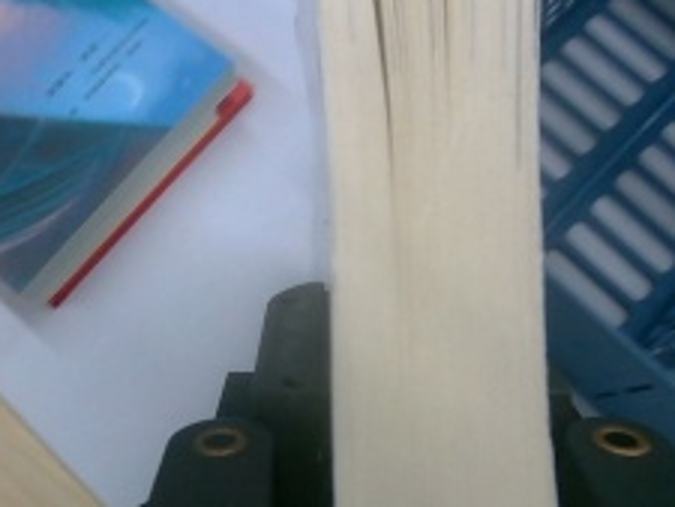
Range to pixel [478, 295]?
about 7.4 cm
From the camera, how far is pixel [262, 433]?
about 7.3 cm
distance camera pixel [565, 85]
about 41.8 cm
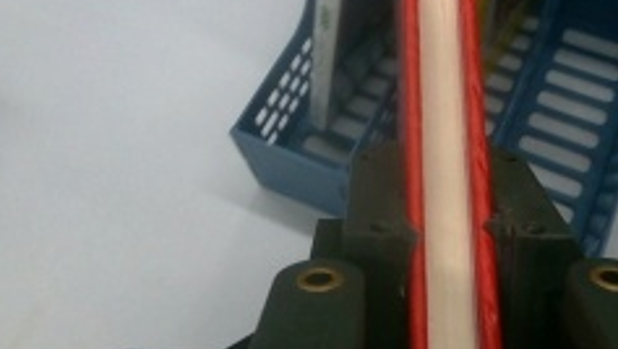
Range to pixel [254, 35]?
about 53.9 cm
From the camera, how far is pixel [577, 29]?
about 48.0 cm
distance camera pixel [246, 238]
about 45.5 cm
